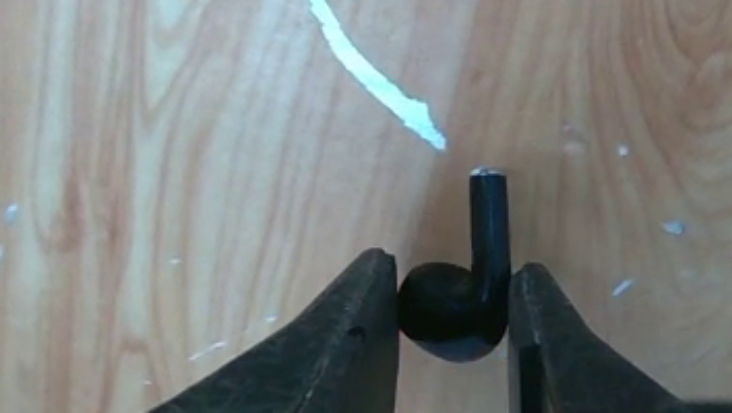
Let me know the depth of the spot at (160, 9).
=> 15.5 cm
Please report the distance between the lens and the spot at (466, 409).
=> 16.8 cm
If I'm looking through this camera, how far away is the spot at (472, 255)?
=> 14.3 cm
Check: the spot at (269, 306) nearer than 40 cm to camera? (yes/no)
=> yes
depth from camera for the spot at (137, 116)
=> 16.4 cm
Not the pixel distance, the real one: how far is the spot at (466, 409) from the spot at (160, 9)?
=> 9.0 cm
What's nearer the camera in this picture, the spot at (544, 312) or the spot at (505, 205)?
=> the spot at (544, 312)
